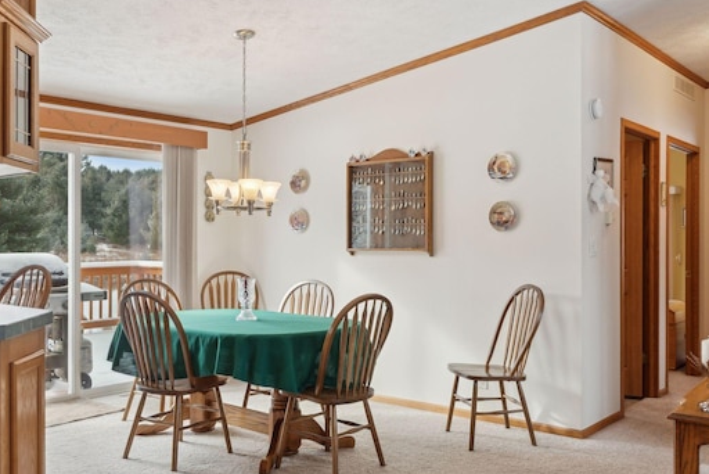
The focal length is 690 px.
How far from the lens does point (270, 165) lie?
20.7 feet

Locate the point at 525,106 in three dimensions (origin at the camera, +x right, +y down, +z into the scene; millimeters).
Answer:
(1148, -878, 4663)

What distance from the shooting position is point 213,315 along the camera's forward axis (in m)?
4.49

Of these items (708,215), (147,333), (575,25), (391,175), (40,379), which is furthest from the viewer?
(708,215)

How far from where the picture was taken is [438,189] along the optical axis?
514cm

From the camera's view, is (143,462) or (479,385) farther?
(479,385)

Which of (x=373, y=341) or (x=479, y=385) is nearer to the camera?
(x=373, y=341)

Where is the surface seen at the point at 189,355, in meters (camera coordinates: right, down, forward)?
(-0.91, 0.65, 3.80)

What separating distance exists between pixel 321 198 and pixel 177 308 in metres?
1.51

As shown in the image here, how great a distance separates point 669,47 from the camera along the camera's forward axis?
5427 mm

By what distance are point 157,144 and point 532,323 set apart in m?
3.52

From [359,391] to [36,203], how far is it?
121 inches

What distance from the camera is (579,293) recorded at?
438 cm

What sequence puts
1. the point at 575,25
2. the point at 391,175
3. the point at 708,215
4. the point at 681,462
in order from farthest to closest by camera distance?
the point at 708,215
the point at 391,175
the point at 575,25
the point at 681,462

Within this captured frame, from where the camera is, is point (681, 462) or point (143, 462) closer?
point (681, 462)

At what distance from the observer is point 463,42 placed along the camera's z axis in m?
4.92

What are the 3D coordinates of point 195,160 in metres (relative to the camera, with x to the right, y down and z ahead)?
(-1.42, -0.69, 6.21)

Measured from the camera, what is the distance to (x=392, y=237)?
539 cm

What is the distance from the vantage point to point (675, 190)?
7.14 meters

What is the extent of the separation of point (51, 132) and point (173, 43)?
137 cm

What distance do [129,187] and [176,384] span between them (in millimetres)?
2527

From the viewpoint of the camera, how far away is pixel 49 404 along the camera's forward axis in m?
5.20

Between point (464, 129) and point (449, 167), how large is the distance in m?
0.29
